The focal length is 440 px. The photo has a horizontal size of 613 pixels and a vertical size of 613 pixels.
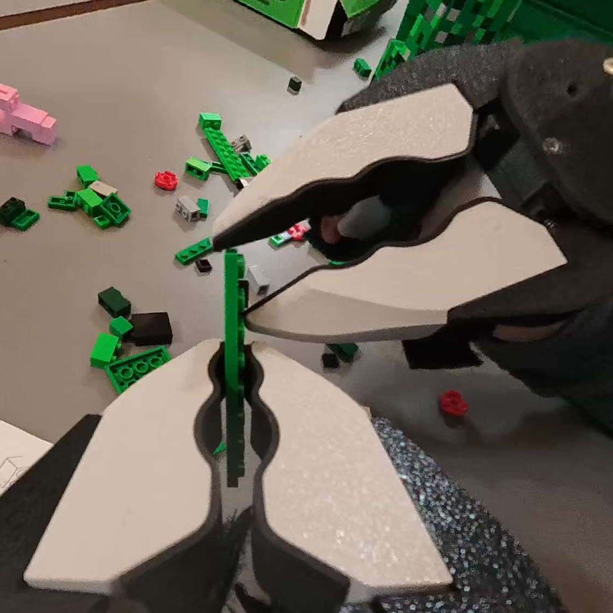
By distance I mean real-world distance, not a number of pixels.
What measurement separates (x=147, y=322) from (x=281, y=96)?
321 millimetres

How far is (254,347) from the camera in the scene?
12.0cm

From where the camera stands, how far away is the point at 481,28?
1.482 feet

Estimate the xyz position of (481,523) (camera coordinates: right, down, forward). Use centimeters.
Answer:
(2.8, 3.7, 7.3)

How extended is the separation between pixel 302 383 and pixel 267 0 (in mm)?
593

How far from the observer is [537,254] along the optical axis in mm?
142

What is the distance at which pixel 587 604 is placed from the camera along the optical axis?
213mm

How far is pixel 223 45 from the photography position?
1.633ft

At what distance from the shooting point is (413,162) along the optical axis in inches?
5.82

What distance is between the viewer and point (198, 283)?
0.868ft

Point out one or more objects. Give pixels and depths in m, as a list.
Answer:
- pink pig (23, 117): 0.286 m
- green plate (232, 306): 0.110 m

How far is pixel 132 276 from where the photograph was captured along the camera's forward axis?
0.818ft

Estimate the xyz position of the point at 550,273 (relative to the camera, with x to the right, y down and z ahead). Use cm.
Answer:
(6.7, -0.7, 14.0)
